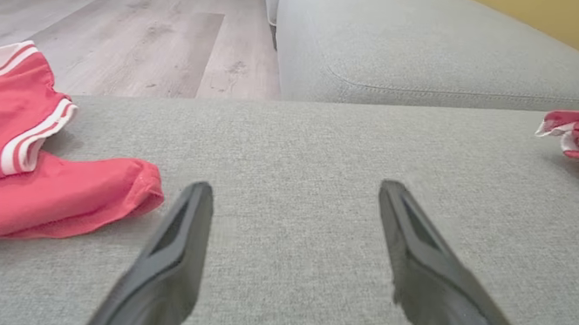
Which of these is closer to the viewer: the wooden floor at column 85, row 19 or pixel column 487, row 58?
pixel column 487, row 58
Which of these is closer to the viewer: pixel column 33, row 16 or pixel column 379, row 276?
pixel column 379, row 276
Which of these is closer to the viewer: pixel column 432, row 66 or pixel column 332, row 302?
pixel column 332, row 302
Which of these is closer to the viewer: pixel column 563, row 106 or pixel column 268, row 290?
pixel column 268, row 290
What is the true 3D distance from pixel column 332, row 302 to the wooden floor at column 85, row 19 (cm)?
218.4
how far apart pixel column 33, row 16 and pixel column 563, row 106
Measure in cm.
218.3
